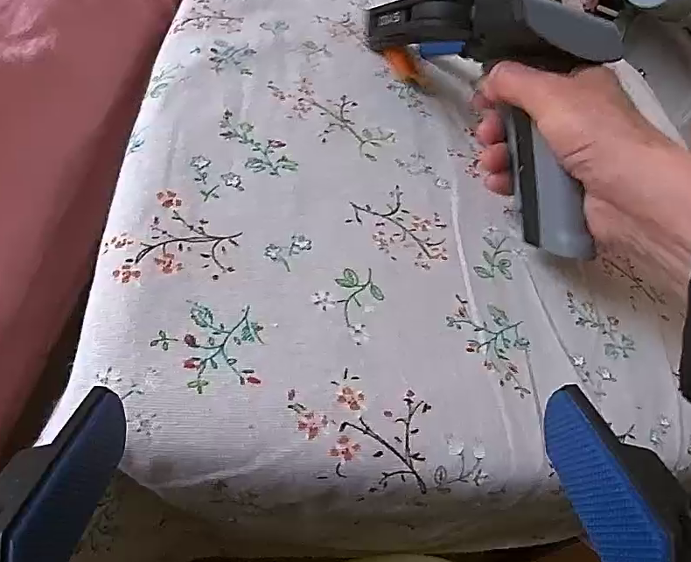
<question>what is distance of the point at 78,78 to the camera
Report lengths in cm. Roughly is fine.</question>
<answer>27 cm</answer>
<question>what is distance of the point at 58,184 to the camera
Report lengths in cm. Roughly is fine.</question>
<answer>25 cm</answer>
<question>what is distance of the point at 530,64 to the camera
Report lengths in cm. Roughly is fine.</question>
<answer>24 cm</answer>
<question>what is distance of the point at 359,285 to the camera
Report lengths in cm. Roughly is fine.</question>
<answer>24 cm</answer>
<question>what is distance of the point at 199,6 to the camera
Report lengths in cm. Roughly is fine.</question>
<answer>34 cm</answer>
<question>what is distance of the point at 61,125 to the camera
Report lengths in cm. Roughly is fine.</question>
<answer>26 cm</answer>
